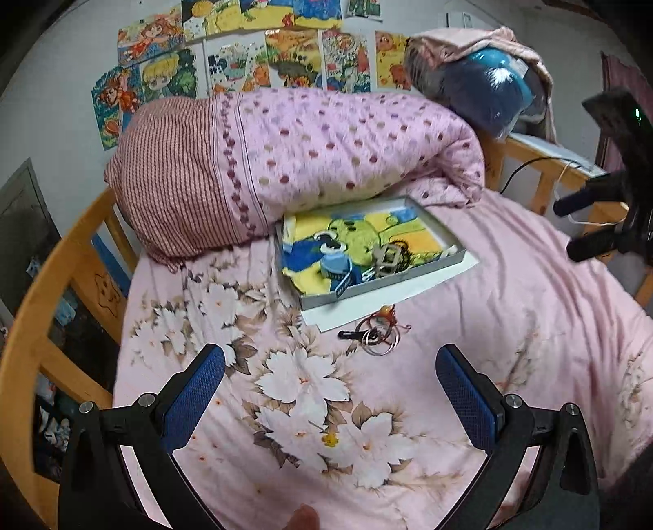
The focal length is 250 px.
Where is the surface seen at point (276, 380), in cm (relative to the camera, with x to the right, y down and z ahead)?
(-7.1, 14.6, 32.1)

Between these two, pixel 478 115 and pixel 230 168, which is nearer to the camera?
pixel 230 168

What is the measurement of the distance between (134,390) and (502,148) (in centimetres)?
103.8

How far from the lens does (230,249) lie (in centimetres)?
55.1

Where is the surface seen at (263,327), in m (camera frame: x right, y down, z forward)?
(-0.103, 0.086, 0.391)

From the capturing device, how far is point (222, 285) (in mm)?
468

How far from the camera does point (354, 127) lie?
494 mm

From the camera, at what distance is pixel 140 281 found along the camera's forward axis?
0.434 meters

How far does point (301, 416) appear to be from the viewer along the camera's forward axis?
0.279 metres

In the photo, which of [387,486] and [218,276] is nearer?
[387,486]

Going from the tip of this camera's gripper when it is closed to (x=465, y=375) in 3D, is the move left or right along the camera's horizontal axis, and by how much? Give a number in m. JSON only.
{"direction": "right", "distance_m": 0.053}

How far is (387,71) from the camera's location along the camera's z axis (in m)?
1.030

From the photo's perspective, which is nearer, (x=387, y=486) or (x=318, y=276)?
(x=387, y=486)

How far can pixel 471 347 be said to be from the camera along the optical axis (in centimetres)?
33.1

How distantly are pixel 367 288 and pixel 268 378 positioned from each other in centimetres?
21.9

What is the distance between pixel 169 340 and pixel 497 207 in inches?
33.09

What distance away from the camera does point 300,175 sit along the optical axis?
46.8cm

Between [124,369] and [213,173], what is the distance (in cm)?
39.1

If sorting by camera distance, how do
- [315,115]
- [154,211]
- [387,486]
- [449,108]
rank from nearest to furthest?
[387,486], [154,211], [315,115], [449,108]

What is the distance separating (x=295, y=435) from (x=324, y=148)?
50.7 centimetres

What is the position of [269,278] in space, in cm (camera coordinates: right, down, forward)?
(-11.3, 0.8, 47.3)

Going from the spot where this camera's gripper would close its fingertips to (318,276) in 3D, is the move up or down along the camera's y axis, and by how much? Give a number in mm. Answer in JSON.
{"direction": "up", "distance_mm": 31}

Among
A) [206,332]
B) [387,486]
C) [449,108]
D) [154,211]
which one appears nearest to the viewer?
[387,486]

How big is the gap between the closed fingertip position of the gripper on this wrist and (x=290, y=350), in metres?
0.243

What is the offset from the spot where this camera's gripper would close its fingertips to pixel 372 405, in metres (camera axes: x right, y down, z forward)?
(0.057, 0.132, 0.154)

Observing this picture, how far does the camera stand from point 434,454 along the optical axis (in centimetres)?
22.2

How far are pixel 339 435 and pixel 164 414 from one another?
0.259 meters
